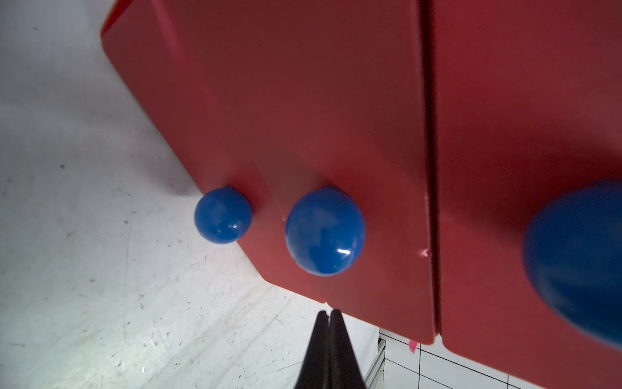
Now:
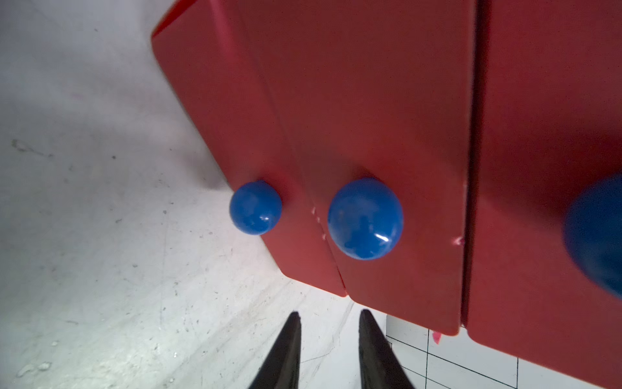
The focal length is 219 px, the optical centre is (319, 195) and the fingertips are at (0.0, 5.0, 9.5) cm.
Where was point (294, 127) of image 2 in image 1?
[252, 131]
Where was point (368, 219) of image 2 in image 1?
[328, 232]
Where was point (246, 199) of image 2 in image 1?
[213, 207]
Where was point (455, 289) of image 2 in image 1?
[427, 300]
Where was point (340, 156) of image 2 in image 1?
[300, 163]
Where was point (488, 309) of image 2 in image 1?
[461, 321]
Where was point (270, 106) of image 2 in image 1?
[225, 108]
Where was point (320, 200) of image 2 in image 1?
[284, 210]
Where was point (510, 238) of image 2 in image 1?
[477, 252]
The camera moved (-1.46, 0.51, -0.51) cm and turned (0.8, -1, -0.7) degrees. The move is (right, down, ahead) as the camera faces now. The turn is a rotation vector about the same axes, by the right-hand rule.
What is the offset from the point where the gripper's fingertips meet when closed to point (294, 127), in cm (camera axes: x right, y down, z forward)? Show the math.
Match in image 1: (252, 131)
Lens distortion: small
Without the rotation = (252, 131) rotated by (-0.8, 1, 0.7) degrees = (257, 134)
Parallax in x = 257 − 294 = -37 px
Pixels from centre = 257 − 319 = -62 px
Depth = (focal length × move right − pixels from centre × move ahead) / parallax = (219 × (-1.46) − (-62) × (-0.51)) / (-37) = (-319.74 − 31.62) / (-37) = -351.36 / (-37) = 9.5 cm
Right of the camera ≈ -1.1 cm
Down from the camera ≈ -2.8 cm
Offset = (right, down, depth) − fingertips = (-1.1, -2.8, 9.5) − (0.0, 5.0, 9.5) = (-1.1, -7.8, 0.0) cm
Is that point where the fingertips would close? no
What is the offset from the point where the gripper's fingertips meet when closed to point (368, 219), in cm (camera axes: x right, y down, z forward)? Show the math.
Match in image 1: (328, 232)
Lens distortion: small
Without the rotation = (328, 232) rotated by (-0.8, 1, 0.7) degrees = (331, 235)
Parallax in x = 331 − 368 = -37 px
Pixels from centre = 331 − 319 = 12 px
Depth = (focal length × move right − pixels from centre × move ahead) / parallax = (219 × (-1.46) − 12 × (-0.51)) / (-37) = (-319.74 − (-6.12)) / (-37) = -313.62 / (-37) = 8.5 cm
Right of the camera = (x − centre x) × depth / focal length = (368 − 319) × 8.5 / 219 = 1.9 cm
Down from the camera = (y − centre y) × depth / focal length = (219 − 195) × 8.5 / 219 = 0.9 cm
Offset = (right, down, depth) − fingertips = (1.9, 0.9, 8.5) − (0.0, 5.0, 9.5) = (1.9, -4.1, -1.0) cm
Is that point where the fingertips would close? no
